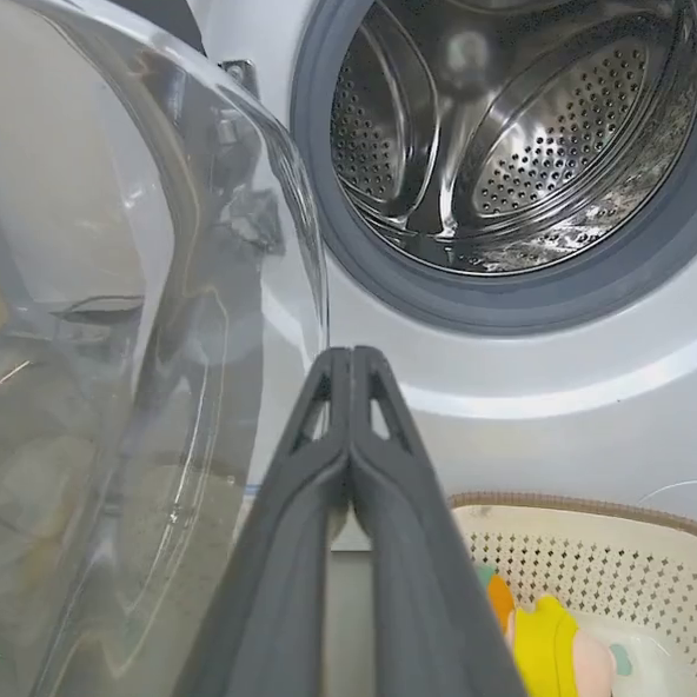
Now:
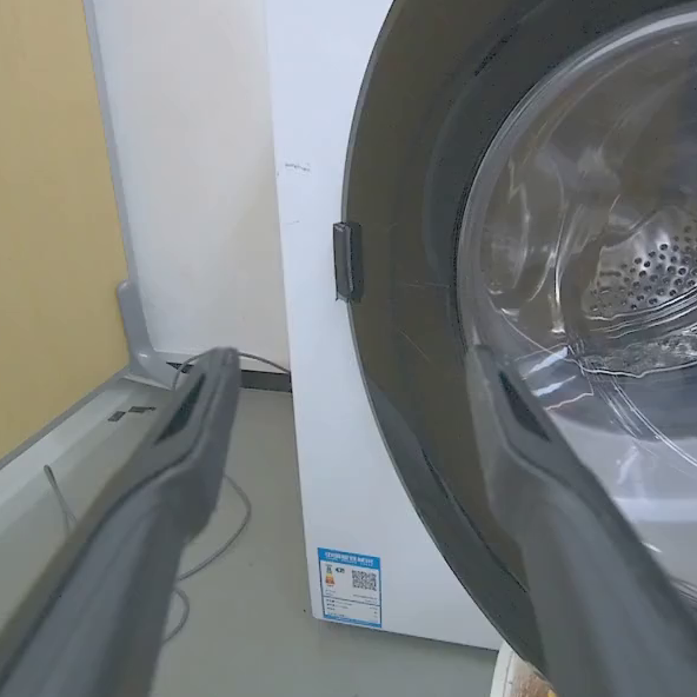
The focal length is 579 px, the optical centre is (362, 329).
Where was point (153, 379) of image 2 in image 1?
[40, 333]
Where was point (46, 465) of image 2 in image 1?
out of view
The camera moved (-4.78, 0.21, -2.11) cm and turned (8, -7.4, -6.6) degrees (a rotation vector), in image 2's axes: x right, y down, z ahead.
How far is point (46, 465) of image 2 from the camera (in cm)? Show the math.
In image 1: out of view, so can't triangulate
Depth ≈ 99.8 cm
